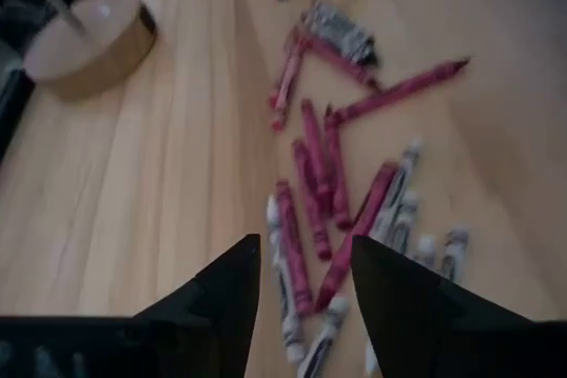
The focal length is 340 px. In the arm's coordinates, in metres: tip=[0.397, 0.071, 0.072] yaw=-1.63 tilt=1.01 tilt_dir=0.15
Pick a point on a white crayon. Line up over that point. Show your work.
White crayon: pixel (291, 325)
Going straight down, the gripper lands at: (346, 312)
Offset right in the image: about -0.027 m
Offset up in the image: about -0.005 m
Image right, in the arm's axes = (cos(yaw), sin(yaw)) = (cos(-1.63), sin(-1.63)) = (-0.059, -0.998)
Image up, in the arm's axes = (-sin(yaw), cos(yaw)) = (0.998, -0.059)
Move = offset right * image right + offset up * image up = -0.027 * (-0.059, -0.998) + (-0.005) * (0.998, -0.059) = (-0.003, 0.027) m
New position = tip + move = (0.397, 0.071) + (-0.003, 0.027) = (0.394, 0.098) m
Distance to move = sqrt((-0.003)^2 + 0.027^2) = 0.027 m
Lined up before moving (within 0.02 m)? 0.027 >= 0.02, so no
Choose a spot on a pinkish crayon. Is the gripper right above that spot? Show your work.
Pinkish crayon: pixel (300, 152)
Going straight down, the gripper lands at: (346, 312)
Offset right in the image: about -0.016 m
Offset up in the image: about 0.100 m
Image right, in the arm's axes = (cos(yaw), sin(yaw)) = (cos(-1.63), sin(-1.63)) = (-0.059, -0.998)
Image up, in the arm's axes = (-sin(yaw), cos(yaw)) = (0.998, -0.059)
Move = offset right * image right + offset up * image up = -0.016 * (-0.059, -0.998) + 0.100 * (0.998, -0.059) = (0.101, 0.010) m
New position = tip + move = (0.397, 0.071) + (0.101, 0.010) = (0.498, 0.081) m
Distance to move = sqrt(0.101^2 + 0.010^2) = 0.101 m
Lined up (within 0.02 m)? 0.101 >= 0.02, so no
